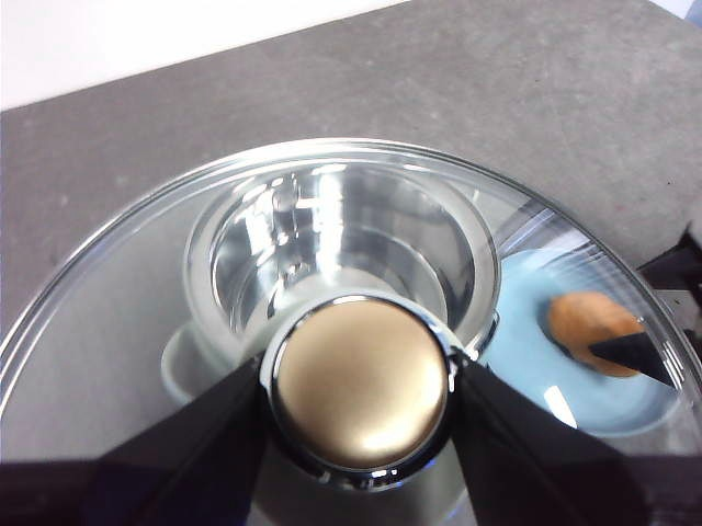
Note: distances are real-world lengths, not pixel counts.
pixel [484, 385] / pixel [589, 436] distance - 2.4 cm
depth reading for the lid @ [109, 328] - 47.4 cm
